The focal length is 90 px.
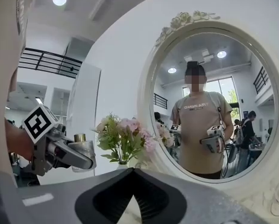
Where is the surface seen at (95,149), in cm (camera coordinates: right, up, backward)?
(-46.1, -38.3, -83.8)

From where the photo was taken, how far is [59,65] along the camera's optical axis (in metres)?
2.245

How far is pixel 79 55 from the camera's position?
115.01 inches

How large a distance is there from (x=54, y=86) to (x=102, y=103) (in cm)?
252.7

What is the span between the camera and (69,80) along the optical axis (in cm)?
238.4

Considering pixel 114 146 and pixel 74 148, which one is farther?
pixel 114 146

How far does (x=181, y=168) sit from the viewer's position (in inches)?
10.51

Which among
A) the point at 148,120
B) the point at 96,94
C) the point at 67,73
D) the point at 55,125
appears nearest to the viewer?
the point at 55,125

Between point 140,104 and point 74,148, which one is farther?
point 140,104

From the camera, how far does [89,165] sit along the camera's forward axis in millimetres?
165

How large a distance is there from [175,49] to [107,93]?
619mm

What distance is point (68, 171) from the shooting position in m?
0.617

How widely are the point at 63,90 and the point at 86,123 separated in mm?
2373

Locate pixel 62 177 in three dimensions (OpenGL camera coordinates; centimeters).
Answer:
(-73.0, -59.1, -55.6)

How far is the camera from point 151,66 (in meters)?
0.403

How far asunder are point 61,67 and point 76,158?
3.600 m

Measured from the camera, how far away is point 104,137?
12.16 inches

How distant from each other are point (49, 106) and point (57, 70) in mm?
1195

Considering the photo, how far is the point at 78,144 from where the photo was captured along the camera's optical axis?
7.01 inches

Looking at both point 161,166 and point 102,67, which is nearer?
point 161,166

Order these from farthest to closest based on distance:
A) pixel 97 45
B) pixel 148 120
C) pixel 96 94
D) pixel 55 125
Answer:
1. pixel 97 45
2. pixel 96 94
3. pixel 148 120
4. pixel 55 125

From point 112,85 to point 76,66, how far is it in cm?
310.6

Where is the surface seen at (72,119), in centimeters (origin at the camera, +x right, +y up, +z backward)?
(-65.5, -5.4, -76.8)
